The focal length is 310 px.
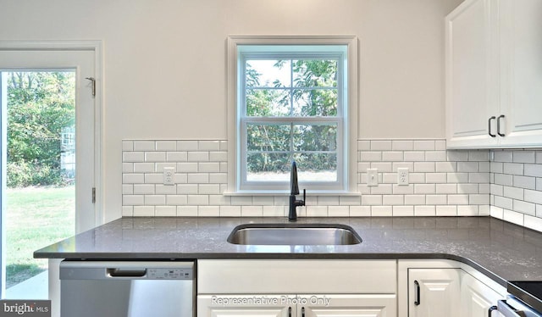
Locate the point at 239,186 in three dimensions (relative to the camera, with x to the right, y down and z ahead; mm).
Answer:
(-217, 188, 2086)

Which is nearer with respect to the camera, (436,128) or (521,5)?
(521,5)

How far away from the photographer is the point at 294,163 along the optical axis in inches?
74.7

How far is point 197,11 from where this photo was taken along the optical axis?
79.9 inches

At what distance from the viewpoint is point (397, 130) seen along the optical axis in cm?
203

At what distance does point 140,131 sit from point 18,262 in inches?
46.4

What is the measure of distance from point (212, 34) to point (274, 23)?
0.42 meters

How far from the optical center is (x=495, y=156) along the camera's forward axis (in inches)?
77.3

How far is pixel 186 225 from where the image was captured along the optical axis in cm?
181

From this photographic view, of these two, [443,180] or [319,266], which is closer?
[319,266]

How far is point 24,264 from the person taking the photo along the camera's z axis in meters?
2.02

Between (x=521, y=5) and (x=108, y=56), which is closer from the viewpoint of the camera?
(x=521, y=5)

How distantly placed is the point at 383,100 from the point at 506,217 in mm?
1038

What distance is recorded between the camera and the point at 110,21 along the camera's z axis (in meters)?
2.04

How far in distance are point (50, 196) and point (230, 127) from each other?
4.20 ft

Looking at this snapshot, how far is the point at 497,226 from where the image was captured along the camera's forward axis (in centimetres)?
176

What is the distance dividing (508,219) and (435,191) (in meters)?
0.42

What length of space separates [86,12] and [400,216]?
2.48 m

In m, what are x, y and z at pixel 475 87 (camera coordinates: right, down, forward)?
(1.12, -0.39, 1.68)

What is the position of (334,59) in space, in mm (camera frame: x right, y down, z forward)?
(449, -692, 2145)

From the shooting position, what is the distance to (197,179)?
2.03 metres
